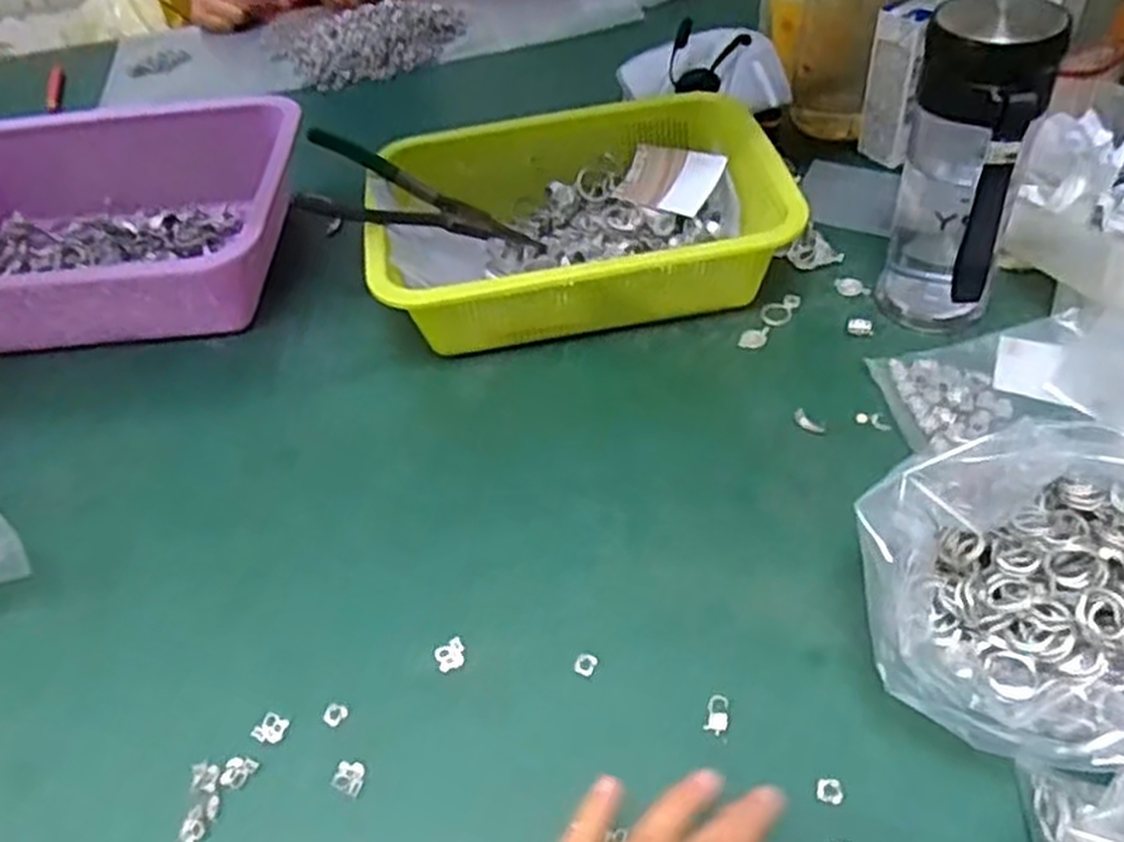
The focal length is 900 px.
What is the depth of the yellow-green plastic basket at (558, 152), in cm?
61.2
